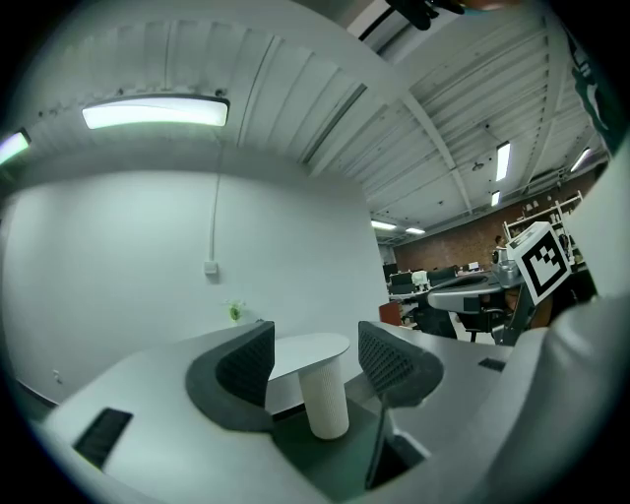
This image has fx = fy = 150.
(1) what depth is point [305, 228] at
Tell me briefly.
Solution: The distance from the camera to point [305, 228] is 1.47 m.
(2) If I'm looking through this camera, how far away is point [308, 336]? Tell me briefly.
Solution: From the lens, point [308, 336] is about 1.07 m away.
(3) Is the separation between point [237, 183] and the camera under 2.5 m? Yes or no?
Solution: Yes
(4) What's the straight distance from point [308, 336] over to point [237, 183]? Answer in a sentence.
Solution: The direct distance between point [308, 336] and point [237, 183] works out to 1.46 m.
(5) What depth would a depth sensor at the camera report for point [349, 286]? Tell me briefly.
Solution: The photo places point [349, 286] at a depth of 1.57 m.
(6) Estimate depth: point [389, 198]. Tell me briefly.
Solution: Point [389, 198] has a depth from the camera of 2.95 m.
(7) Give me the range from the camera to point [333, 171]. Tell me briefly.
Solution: The scene depth at point [333, 171] is 1.99 m.
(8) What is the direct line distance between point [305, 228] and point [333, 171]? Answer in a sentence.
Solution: The real-world distance between point [305, 228] and point [333, 171] is approximately 1.11 m.
